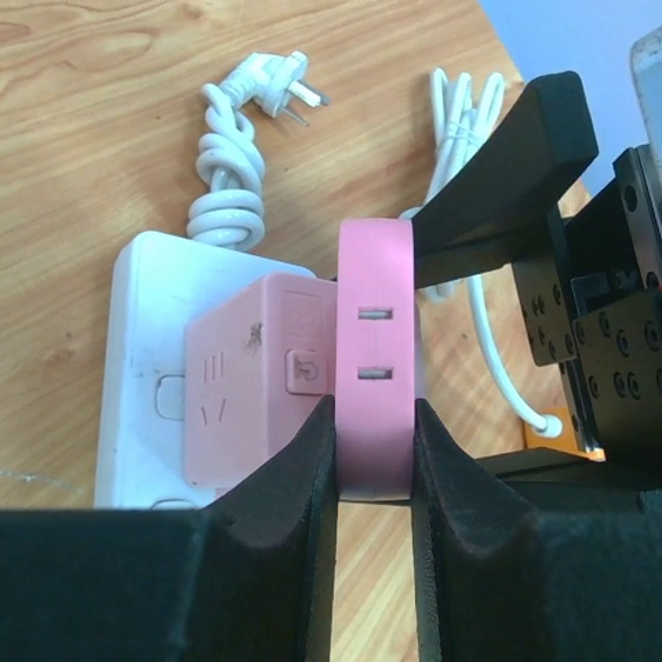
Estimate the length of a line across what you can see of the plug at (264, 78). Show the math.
Actual size ≈ 4.4 cm
Opposite edges: (233, 71), (321, 93)
Size in the image = √((321 − 233)² + (93 − 71)²) = 91 px
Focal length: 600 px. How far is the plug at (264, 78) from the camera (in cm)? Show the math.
Distance from the camera = focal length × actual size / size in the image = 600 × 4.4 / 91 = 29.0 cm
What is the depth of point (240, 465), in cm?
16.1
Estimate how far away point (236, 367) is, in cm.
16.8
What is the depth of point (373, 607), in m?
0.264
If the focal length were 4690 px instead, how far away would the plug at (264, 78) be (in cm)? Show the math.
Distance from the camera = focal length × actual size / size in the image = 4690 × 4.4 / 91 = 226.8 cm
